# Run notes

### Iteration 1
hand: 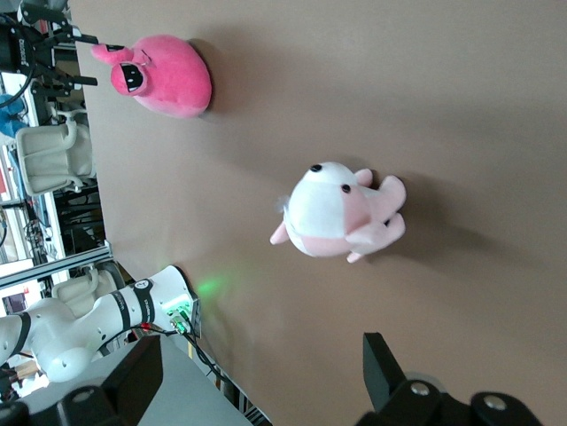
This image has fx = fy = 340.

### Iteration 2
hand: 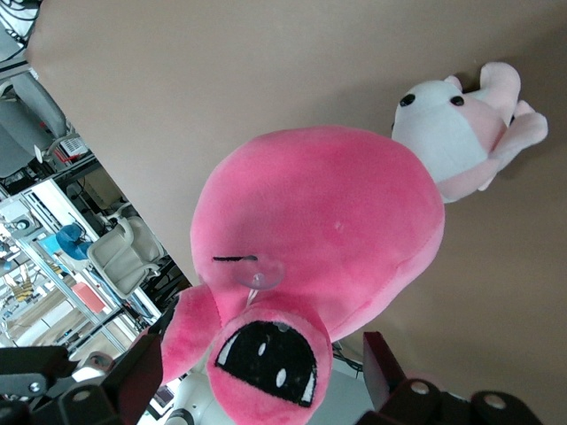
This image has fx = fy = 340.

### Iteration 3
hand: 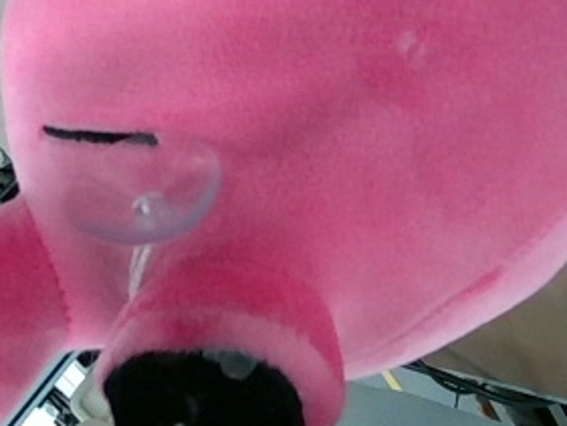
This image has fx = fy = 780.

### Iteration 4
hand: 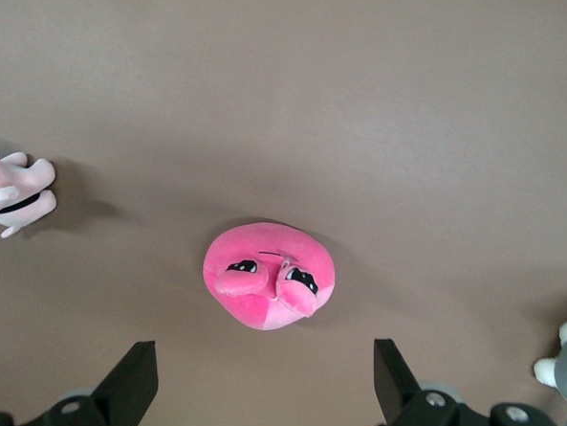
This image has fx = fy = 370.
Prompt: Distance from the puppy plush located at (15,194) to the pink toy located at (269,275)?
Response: 37.3 cm

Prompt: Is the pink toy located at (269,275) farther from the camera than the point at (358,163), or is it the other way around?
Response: the point at (358,163)

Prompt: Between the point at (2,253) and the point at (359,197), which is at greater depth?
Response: the point at (2,253)

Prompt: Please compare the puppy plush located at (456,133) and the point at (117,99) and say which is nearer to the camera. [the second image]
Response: the puppy plush located at (456,133)

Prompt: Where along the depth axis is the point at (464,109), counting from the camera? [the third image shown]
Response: 13.0 cm

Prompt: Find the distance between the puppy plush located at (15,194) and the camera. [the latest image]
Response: 51.6 cm

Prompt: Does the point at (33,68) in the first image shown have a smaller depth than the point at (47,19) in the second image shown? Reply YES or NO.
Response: YES

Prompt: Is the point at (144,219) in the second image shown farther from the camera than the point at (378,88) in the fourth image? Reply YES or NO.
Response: YES

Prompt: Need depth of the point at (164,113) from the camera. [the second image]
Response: 81.2 cm

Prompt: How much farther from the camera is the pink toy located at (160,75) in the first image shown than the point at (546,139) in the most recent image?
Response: 9.8 cm

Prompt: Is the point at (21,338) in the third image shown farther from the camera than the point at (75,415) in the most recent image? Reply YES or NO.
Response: YES

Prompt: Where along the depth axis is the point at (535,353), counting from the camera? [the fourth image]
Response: 58.1 cm

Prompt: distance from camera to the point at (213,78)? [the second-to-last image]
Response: 12.6 cm

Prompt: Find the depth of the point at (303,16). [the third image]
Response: 12.2 cm

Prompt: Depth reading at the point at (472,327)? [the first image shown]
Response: 45.5 cm

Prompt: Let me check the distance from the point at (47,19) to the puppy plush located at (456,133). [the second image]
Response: 105.1 cm

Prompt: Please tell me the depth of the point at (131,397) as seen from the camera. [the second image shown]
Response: 11.9 cm

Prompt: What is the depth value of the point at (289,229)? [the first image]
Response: 40.6 cm

